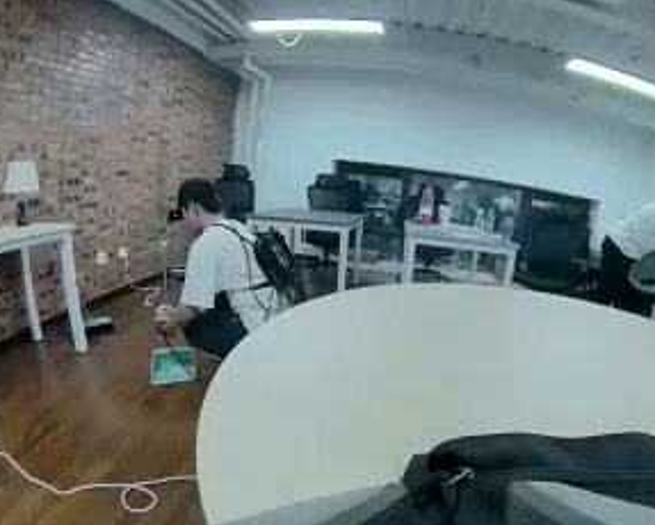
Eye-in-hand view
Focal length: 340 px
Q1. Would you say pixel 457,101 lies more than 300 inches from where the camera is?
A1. no

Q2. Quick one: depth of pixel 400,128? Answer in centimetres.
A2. 416.3 centimetres

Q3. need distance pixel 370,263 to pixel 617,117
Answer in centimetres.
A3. 356.3 centimetres

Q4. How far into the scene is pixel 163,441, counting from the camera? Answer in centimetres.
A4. 138.1 centimetres

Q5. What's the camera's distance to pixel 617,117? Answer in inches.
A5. 118.6 inches

